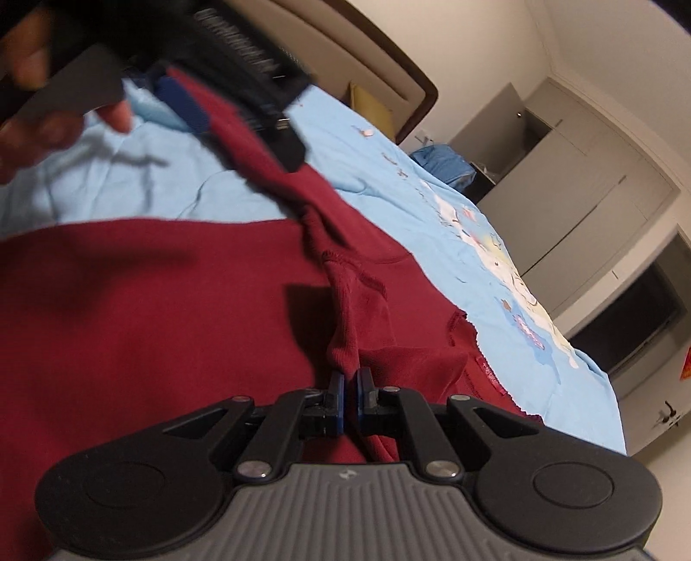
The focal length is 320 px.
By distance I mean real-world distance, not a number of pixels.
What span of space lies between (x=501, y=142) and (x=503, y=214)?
95.5 centimetres

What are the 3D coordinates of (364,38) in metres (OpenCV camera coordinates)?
(0.094, -1.530, 1.399)

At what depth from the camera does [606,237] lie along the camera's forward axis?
6.846ft

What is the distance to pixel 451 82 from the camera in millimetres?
2133

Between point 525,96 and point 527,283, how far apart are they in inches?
78.79

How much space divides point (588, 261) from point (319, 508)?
3.034m

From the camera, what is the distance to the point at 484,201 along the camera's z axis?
2.841 m

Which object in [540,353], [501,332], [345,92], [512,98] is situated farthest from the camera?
[512,98]

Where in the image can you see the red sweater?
(129, 310)

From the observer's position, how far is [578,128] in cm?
218.3

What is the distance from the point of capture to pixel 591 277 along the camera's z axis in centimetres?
219.2

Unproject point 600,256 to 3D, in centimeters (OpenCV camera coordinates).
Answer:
(219.9, -37.2, 213.2)

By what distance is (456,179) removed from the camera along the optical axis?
8.284ft

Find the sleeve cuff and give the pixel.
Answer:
(343, 341)

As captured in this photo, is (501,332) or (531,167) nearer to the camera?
(501,332)

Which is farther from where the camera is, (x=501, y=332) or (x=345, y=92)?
(x=345, y=92)

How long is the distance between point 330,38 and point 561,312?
2726 millimetres

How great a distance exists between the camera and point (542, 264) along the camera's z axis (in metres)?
2.481

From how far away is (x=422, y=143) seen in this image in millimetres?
2617
